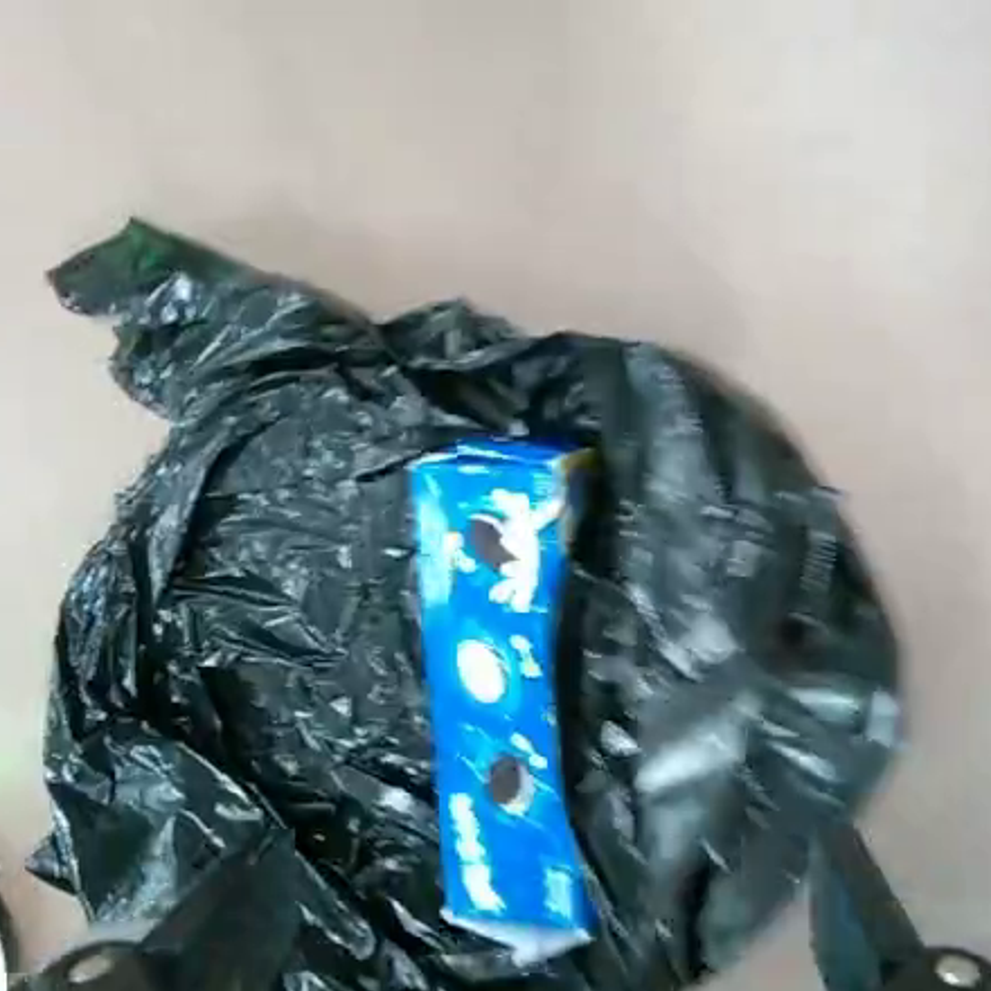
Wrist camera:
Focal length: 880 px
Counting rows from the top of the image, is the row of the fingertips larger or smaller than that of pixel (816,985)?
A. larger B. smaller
B
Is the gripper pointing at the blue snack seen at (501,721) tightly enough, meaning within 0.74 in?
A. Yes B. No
B
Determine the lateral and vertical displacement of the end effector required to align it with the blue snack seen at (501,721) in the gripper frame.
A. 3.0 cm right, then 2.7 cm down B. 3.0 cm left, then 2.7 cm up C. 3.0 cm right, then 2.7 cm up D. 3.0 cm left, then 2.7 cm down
D
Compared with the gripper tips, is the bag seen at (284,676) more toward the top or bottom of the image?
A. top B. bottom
A
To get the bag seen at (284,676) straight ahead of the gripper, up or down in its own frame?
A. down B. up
A
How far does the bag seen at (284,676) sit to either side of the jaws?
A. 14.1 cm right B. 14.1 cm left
B
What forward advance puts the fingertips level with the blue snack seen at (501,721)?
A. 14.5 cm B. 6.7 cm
A
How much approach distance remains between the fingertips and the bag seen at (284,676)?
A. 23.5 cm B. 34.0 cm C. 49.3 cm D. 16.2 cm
A
